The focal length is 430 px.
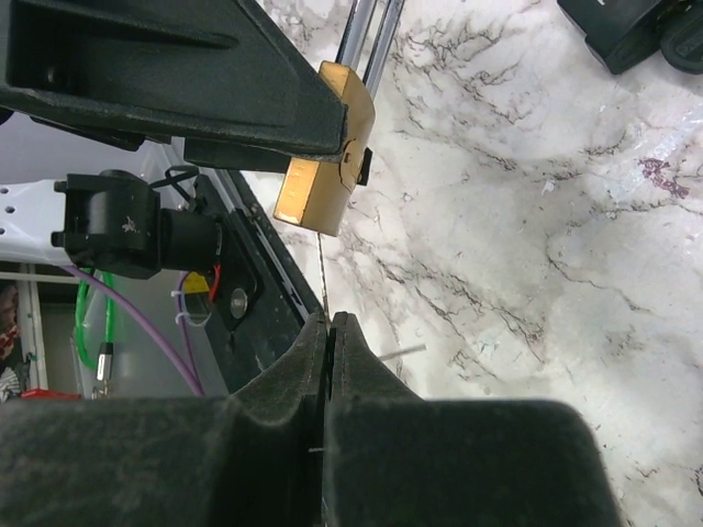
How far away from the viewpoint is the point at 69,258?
14.17 inches

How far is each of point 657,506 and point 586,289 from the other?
9.8 cm

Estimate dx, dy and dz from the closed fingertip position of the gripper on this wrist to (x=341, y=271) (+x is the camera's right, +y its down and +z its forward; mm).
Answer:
(-5, -16, 188)

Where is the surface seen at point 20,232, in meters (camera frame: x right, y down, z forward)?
(-0.263, -0.027, 0.335)

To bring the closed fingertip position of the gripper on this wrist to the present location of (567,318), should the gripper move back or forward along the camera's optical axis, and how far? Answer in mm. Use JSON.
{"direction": "forward", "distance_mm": 67}

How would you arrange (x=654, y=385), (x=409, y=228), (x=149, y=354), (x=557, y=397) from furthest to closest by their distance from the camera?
(x=149, y=354)
(x=409, y=228)
(x=557, y=397)
(x=654, y=385)

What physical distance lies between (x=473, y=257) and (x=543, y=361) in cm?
7.0

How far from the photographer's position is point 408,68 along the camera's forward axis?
30.7 cm

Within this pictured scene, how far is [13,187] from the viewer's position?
0.340m

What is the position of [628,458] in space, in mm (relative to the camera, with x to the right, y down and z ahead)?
(124, 87, 192)

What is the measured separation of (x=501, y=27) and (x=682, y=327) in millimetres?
193

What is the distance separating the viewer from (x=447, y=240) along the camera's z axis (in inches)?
10.65

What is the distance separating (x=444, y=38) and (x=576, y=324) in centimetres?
20.2

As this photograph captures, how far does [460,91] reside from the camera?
0.274 m

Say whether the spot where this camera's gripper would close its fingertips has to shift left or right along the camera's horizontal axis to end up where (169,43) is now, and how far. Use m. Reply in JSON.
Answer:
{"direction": "left", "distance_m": 0.041}

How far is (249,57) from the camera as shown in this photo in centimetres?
10.8

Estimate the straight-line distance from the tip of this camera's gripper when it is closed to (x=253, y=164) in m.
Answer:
0.075

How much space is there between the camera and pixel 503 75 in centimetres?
25.4

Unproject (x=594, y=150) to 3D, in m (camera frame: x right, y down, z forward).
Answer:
(0.121, -0.058, 0.214)

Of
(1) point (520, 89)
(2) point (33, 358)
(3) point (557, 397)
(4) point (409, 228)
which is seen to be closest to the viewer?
(3) point (557, 397)

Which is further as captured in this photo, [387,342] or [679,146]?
[387,342]

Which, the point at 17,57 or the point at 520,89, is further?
the point at 520,89

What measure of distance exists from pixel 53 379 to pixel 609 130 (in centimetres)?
248.3

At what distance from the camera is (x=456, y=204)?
0.268 m

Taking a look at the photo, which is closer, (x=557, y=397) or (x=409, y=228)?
(x=557, y=397)

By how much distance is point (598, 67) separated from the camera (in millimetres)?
217

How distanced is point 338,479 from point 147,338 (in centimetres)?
63.5
